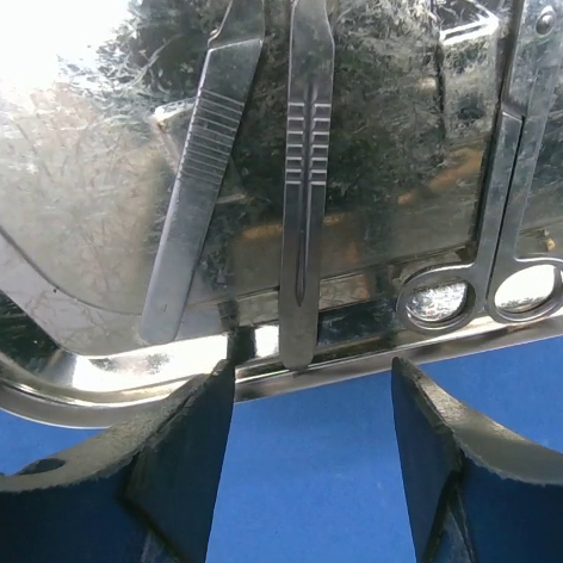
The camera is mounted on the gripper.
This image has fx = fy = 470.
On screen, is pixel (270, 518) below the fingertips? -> yes
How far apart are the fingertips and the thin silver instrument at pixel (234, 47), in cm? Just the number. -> 9.2
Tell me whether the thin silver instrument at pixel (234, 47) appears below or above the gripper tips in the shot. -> above
